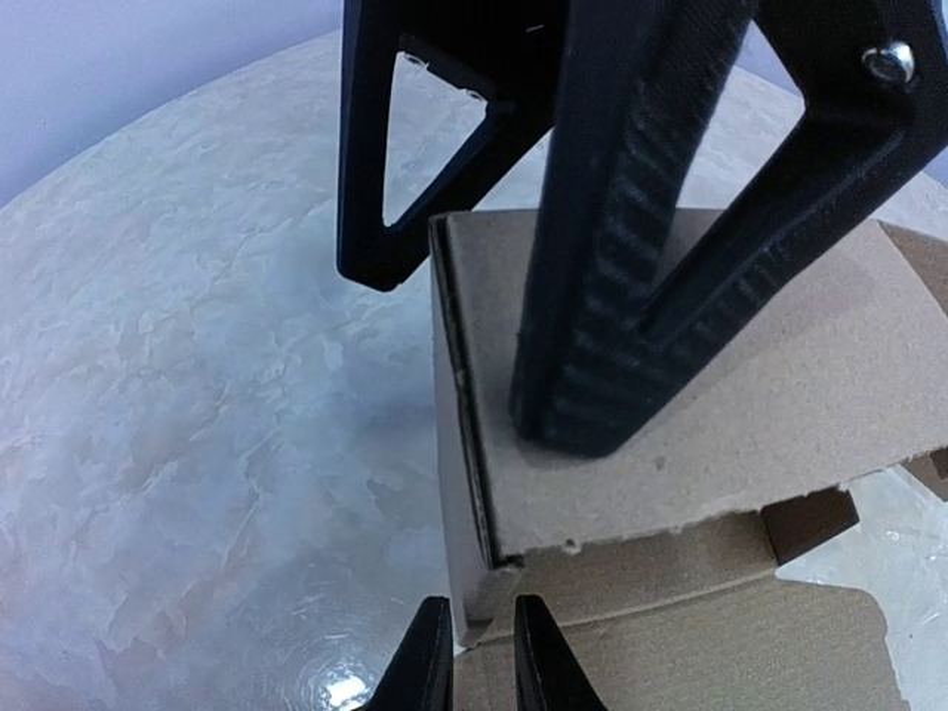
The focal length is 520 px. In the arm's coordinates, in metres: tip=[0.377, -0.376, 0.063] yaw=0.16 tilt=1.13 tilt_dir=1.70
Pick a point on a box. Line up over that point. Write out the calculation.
Box: at (659, 625)
Spot straight below the gripper: (482, 615)
Error right in the image ≈ 0.058 m
Error up in the image ≈ 0.003 m
Image right, in the arm's axes = (cos(yaw), sin(yaw)) = (cos(0.16), sin(0.16)) = (0.987, 0.159)
Image up, in the arm's axes = (-sin(yaw), cos(yaw)) = (-0.159, 0.987)
Move = error right × image right + error up × image up = 0.058 × (0.987, 0.159) + 0.003 × (-0.159, 0.987) = (0.057, 0.012) m
Goal = tip + move = (0.377, -0.376) + (0.057, 0.012) = (0.434, -0.364) m
Length of the move = √(0.057² + 0.012²) = 0.058 m
Lined up before the move (within 0.02 m)? 0.058 ≥ 0.02, so no
